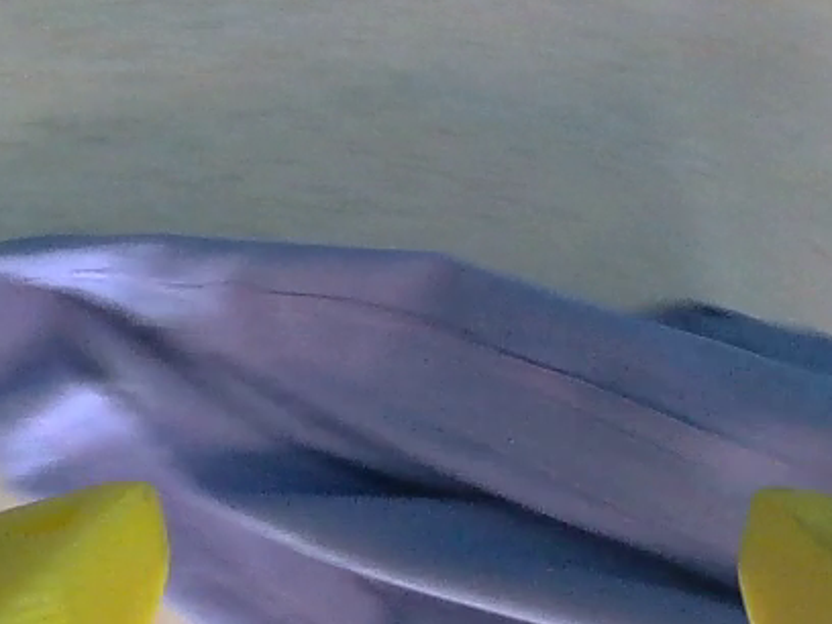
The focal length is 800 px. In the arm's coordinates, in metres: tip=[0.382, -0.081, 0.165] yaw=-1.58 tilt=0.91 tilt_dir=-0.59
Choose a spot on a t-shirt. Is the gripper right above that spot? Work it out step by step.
T-shirt: at (461, 421)
Going straight down, the gripper lands at: (131, 474)
Error right in the image ≈ 0.072 m
Error up in the image ≈ 0.015 m
Image right, in the arm's axes = (cos(yaw), sin(yaw)) = (cos(-1.58), sin(-1.58)) = (-0.009, -1.000)
Image up, in the arm's axes = (-sin(yaw), cos(yaw)) = (1.000, -0.009)
Move = error right × image right + error up × image up = 0.072 × (-0.009, -1.000) + 0.015 × (1.000, -0.009) = (0.014, -0.072) m
Target = tip + move = (0.382, -0.081) + (0.014, -0.072) = (0.396, -0.153) m
Distance to move = √(0.014² + (-0.072)²) = 0.073 m
Lined up (within 0.02 m)? 0.073 ≥ 0.02, so no
